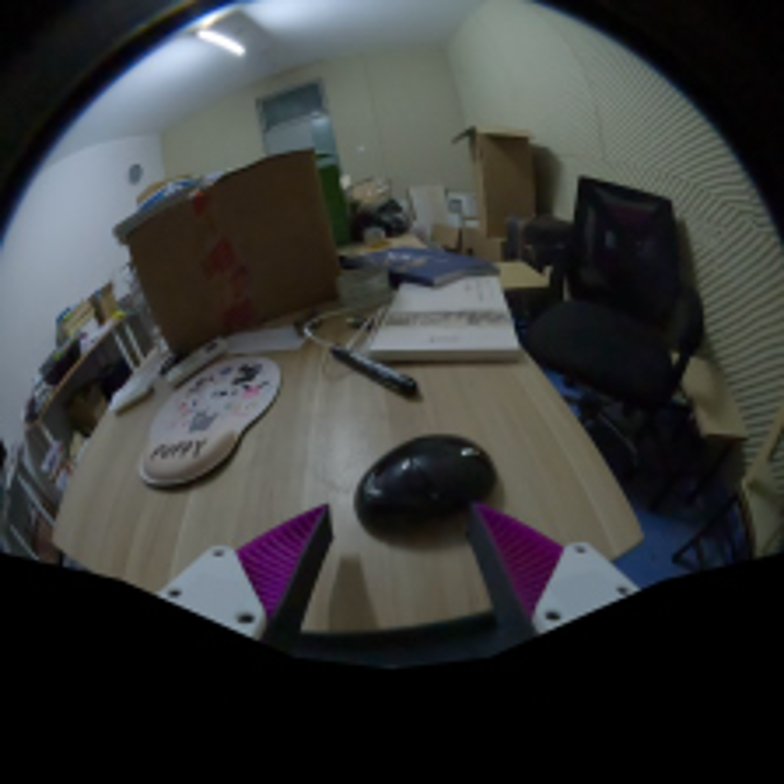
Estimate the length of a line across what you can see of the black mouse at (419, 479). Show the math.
Physical size ≈ 9.3 cm
Endpoints: (355, 497), (487, 461)
Size in pixels = √((487 − 355)² + (497 − 461)²) = 137 px
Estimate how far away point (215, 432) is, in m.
0.298
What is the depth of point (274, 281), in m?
0.529
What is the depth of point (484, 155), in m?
1.463
